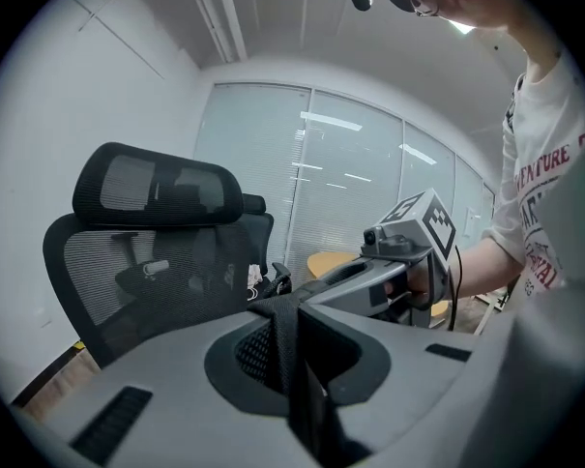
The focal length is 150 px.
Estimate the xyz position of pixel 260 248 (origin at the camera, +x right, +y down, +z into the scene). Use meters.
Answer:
(-0.275, 0.129, 1.234)

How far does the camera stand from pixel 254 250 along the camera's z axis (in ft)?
3.96

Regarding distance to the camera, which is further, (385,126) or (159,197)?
(385,126)

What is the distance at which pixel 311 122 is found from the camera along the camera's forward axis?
1.19m

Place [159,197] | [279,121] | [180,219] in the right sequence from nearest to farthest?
1. [159,197]
2. [180,219]
3. [279,121]

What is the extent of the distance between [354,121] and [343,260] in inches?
53.81

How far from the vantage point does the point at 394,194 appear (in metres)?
1.32

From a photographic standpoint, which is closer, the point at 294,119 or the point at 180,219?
the point at 180,219

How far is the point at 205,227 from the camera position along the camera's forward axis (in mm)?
350

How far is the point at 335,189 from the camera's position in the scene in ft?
4.27

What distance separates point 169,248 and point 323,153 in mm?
1369

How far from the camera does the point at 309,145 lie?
48.30 inches

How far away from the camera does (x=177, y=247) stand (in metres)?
0.29

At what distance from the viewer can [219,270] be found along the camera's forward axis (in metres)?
0.38

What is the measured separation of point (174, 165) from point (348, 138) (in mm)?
1475

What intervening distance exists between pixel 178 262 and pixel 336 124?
5.274ft

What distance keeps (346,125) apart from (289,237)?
1250 millimetres

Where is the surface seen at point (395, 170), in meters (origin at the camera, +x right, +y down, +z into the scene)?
(1.089, -0.670, 1.281)

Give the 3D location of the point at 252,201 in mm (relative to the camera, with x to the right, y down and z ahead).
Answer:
(-337, -277, 1204)

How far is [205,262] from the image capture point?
0.35m

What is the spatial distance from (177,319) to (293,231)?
3.773 feet

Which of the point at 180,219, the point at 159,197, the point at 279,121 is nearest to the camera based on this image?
the point at 159,197

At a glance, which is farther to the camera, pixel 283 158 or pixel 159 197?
pixel 283 158
